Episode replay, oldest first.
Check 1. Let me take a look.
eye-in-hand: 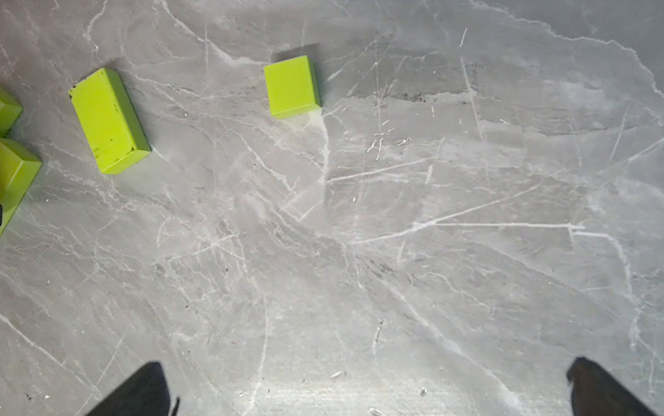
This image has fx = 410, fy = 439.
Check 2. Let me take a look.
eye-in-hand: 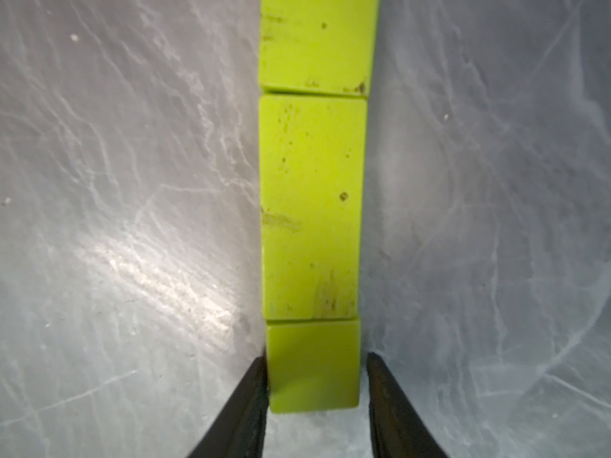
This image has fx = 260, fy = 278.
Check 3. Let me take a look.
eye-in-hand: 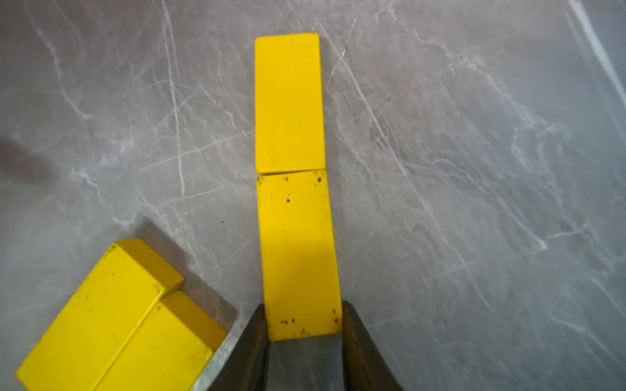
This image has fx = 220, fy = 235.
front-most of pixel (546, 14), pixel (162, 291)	Pixel (162, 291)
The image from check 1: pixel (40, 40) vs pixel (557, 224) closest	Pixel (557, 224)
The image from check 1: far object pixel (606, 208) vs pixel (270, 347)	Pixel (270, 347)
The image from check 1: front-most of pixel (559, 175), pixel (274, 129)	Pixel (559, 175)
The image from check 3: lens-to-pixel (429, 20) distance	11.8 cm
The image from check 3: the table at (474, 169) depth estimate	10.6 cm
